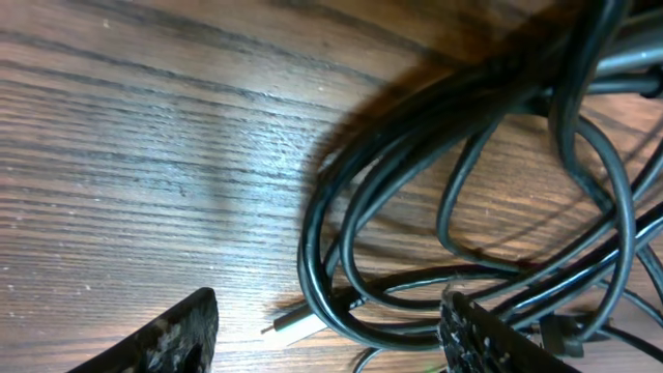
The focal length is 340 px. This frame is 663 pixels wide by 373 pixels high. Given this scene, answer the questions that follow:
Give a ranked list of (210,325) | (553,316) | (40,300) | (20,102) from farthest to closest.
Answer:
(553,316), (40,300), (210,325), (20,102)

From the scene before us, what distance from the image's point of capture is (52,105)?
0.069 meters

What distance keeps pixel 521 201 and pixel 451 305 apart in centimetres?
4.3

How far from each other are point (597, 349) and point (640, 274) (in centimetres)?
9.3

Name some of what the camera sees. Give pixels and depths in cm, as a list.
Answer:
- silver-tipped plug (293, 326): 13.7 cm

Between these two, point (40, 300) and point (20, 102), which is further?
point (40, 300)

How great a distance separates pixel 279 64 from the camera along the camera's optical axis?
0.069 m

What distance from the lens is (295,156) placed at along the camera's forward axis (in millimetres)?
85

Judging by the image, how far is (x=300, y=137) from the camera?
8.1 centimetres

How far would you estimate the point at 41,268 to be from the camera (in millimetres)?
104

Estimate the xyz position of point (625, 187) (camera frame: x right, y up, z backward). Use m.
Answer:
(0.082, 0.000, -0.094)

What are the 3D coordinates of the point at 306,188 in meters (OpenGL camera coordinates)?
(-0.007, 0.000, -0.092)

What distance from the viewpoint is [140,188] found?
86 mm

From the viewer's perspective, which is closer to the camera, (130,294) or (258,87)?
(258,87)

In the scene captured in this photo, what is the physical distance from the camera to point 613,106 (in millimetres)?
84

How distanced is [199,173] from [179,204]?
0.043 feet

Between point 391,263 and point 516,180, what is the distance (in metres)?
0.050

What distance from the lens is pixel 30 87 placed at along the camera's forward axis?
0.067 metres
